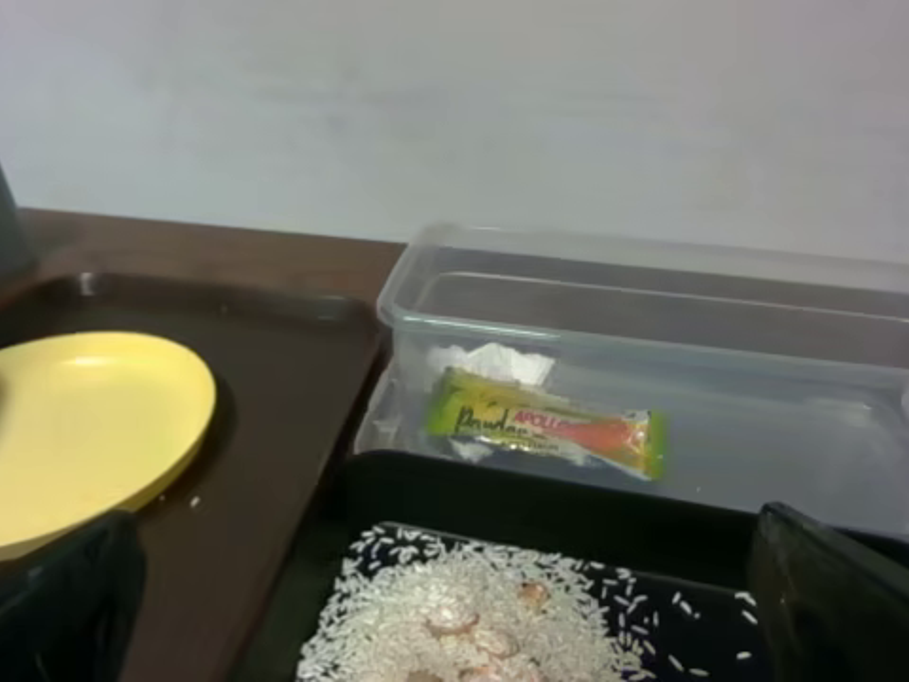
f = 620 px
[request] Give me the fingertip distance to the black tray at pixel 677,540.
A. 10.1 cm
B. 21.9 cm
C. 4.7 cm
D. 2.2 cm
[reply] B
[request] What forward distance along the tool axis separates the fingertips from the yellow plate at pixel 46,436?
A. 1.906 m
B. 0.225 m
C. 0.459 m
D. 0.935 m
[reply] B
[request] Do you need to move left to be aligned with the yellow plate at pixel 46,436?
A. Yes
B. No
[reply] A
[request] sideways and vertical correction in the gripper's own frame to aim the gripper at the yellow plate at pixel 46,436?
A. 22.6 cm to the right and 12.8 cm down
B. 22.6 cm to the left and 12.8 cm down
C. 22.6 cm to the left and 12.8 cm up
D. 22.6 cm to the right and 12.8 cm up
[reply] B
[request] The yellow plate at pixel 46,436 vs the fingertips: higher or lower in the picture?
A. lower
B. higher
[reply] B
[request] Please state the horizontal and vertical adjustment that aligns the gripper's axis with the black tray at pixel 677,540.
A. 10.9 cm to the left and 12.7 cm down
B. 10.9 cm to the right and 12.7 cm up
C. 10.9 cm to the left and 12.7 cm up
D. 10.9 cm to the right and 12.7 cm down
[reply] D
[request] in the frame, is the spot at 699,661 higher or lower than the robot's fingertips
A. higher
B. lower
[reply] B
